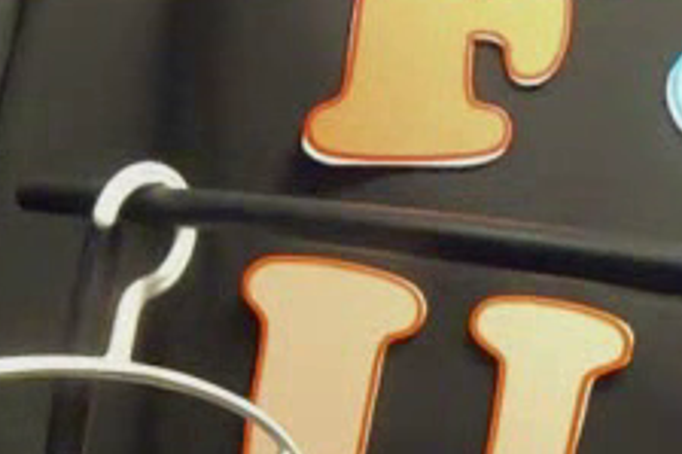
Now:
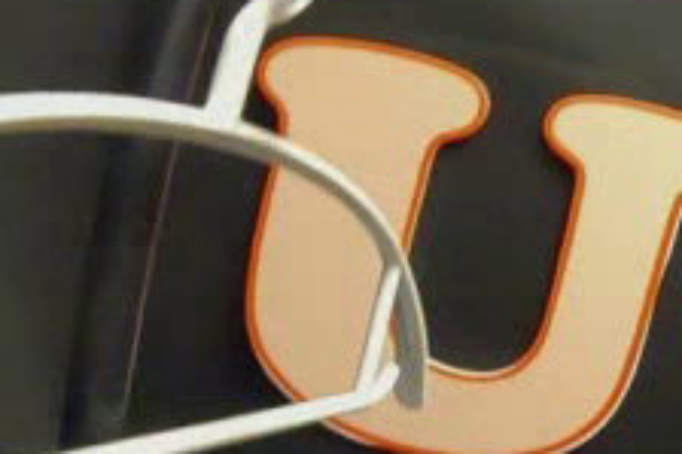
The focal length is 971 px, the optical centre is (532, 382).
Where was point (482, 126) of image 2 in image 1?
[421, 326]
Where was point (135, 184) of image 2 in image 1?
[71, 408]
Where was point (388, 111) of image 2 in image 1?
[343, 316]
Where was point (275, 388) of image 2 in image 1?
out of view
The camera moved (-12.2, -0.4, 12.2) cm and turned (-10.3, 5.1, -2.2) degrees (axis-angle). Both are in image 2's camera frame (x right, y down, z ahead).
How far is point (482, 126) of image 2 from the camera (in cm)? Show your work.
Match in image 1: (421, 326)
Lens distortion: too large to triangulate
Estimated depth ≈ 63.6 cm
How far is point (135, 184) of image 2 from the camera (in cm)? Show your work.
Match in image 1: (71, 408)
Lens distortion: too large to triangulate
Estimated depth ≈ 22.4 cm
